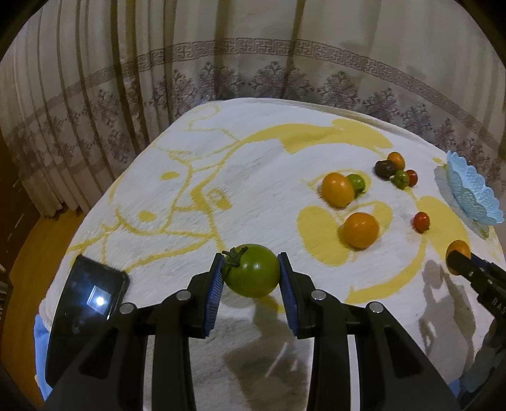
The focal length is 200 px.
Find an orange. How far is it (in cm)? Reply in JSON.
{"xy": [360, 229], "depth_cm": 16.7}
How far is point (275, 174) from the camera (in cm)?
24.8
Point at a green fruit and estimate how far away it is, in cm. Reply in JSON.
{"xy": [357, 181], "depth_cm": 22.1}
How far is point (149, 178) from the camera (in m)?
0.237
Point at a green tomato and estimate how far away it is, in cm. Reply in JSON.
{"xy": [250, 270], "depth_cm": 9.7}
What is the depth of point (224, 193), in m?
0.223
